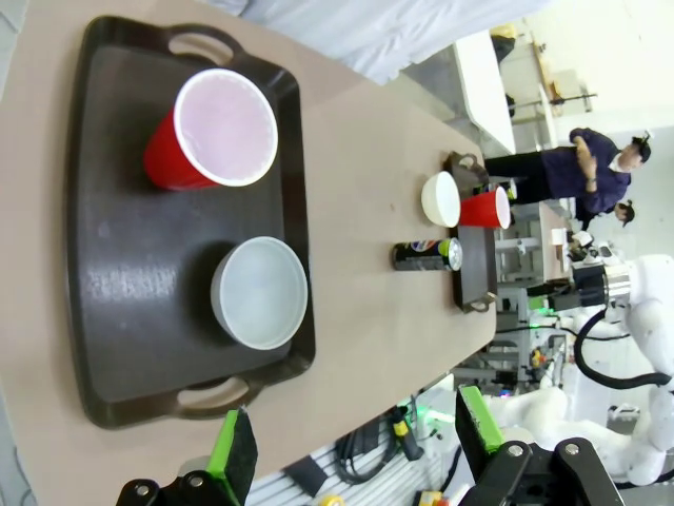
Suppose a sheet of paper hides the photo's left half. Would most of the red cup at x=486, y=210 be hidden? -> No.
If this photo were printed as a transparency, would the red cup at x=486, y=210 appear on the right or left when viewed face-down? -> Left.
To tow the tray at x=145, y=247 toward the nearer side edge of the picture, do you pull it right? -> No.
